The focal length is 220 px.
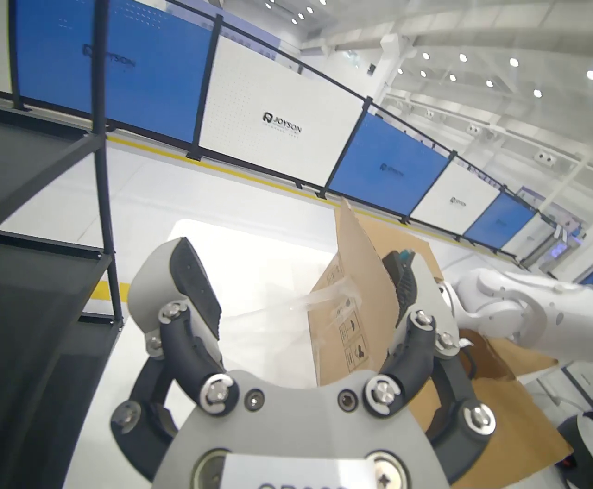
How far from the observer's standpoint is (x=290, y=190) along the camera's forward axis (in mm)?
2598

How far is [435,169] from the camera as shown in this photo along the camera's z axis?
2906 mm

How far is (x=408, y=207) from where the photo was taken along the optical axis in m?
3.25

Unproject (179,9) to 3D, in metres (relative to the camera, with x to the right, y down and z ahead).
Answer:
(-0.932, -1.768, 1.501)

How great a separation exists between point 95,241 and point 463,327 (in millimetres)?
1533

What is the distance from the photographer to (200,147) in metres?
2.16

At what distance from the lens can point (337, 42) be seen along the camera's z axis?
5190mm

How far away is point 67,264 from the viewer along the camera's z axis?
0.55 meters

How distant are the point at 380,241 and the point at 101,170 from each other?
0.66 m

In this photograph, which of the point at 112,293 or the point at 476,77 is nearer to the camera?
the point at 112,293

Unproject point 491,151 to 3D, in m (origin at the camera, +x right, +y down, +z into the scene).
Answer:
(4.952, -2.463, 5.518)

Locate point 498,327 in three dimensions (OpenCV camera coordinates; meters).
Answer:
(0.314, 0.133, 0.337)

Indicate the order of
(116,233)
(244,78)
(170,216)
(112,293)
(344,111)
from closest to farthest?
(112,293)
(116,233)
(170,216)
(244,78)
(344,111)

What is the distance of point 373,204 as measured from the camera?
3.08 meters

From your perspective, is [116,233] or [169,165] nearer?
[116,233]

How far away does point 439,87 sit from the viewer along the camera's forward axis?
5.67 m

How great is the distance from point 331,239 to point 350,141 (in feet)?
3.82

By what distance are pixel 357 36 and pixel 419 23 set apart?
4.852ft

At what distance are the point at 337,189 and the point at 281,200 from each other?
838 millimetres

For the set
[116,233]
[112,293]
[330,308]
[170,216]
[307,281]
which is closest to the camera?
[330,308]

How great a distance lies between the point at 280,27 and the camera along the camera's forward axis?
5.16 meters

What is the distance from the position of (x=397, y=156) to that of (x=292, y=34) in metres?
5.16

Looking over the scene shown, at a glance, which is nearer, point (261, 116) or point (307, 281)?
point (307, 281)
